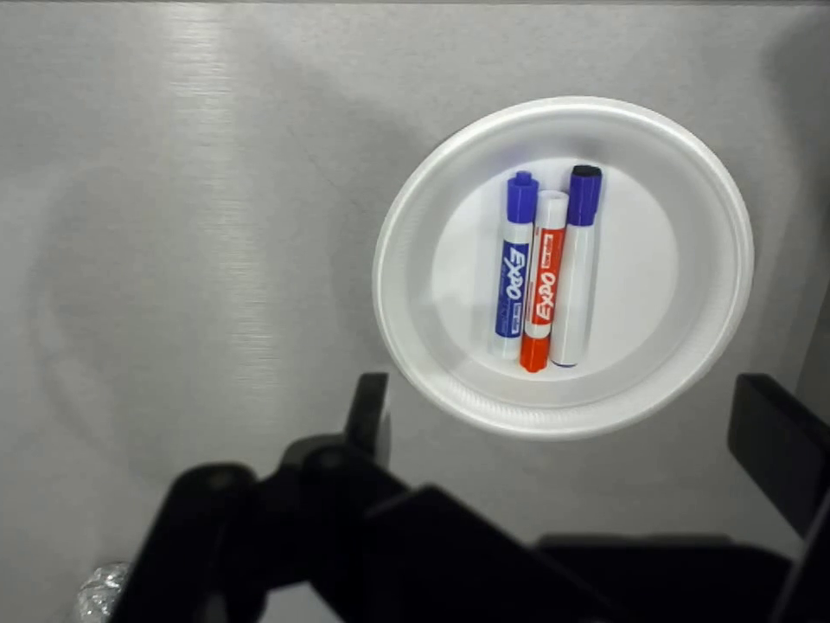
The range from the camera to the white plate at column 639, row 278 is 40.2cm.
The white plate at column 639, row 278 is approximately 22.3cm in width.
